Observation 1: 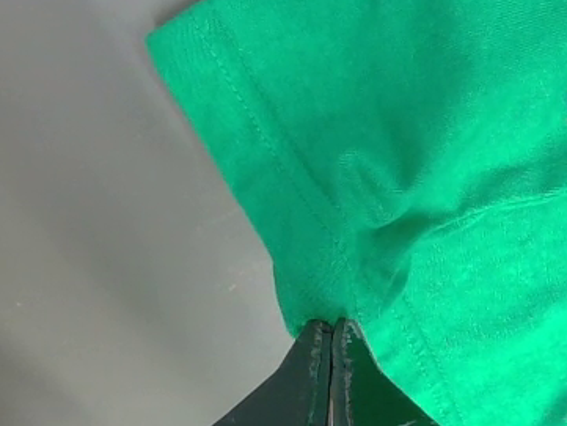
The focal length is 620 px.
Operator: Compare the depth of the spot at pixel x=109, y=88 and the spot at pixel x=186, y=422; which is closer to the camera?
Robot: The spot at pixel x=109, y=88.
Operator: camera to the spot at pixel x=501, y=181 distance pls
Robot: Around 17.1cm.
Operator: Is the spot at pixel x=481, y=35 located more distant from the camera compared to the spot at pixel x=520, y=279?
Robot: No.
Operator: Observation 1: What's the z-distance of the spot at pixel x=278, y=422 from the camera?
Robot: Around 8.4cm.
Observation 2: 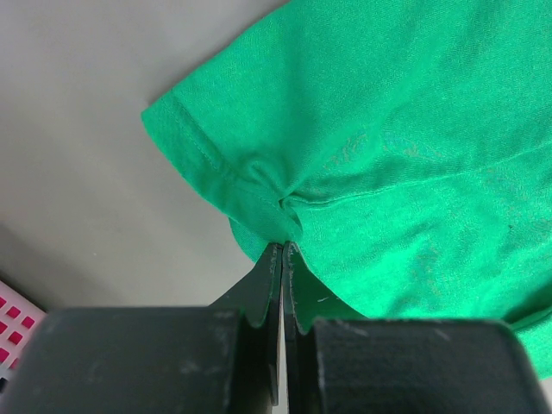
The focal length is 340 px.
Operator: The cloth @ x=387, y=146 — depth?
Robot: Around 16.1cm.
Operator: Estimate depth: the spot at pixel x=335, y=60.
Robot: Around 14.0cm.
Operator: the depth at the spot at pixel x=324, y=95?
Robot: Around 14.7cm.
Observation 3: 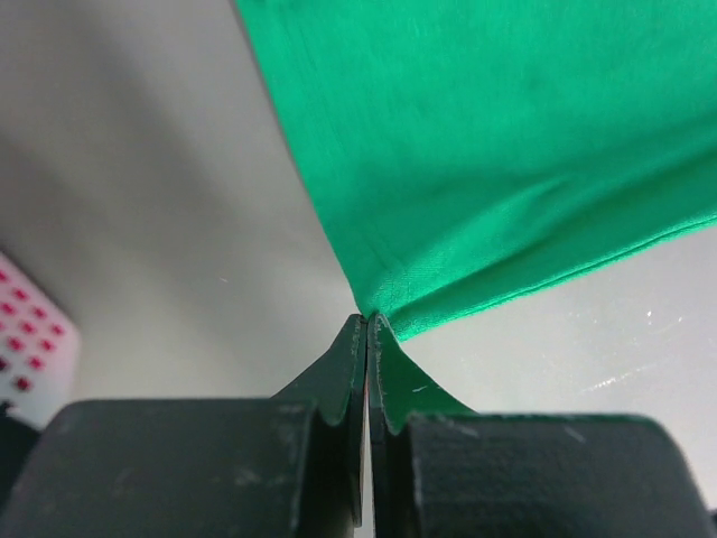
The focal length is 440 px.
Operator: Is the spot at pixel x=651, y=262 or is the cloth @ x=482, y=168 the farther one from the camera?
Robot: The spot at pixel x=651, y=262.
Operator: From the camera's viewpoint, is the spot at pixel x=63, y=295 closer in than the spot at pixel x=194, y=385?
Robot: Yes.
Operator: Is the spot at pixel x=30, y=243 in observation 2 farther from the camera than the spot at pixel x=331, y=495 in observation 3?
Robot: Yes.
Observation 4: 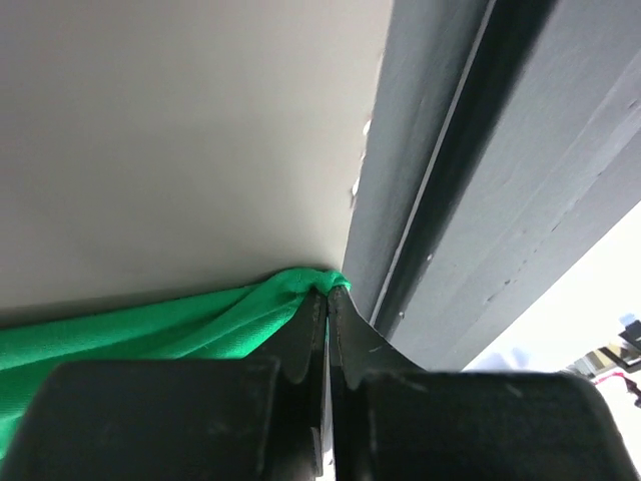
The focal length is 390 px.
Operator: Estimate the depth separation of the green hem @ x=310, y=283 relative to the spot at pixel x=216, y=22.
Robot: Around 7.2cm.
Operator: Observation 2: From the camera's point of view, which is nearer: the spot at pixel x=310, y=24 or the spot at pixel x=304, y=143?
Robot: The spot at pixel x=310, y=24.
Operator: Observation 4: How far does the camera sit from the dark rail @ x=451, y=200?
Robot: Around 14.0cm.
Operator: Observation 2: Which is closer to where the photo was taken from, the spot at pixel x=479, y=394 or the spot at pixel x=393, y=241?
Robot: The spot at pixel x=479, y=394.
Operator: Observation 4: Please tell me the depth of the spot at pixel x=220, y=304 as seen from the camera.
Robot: Around 13.1cm.
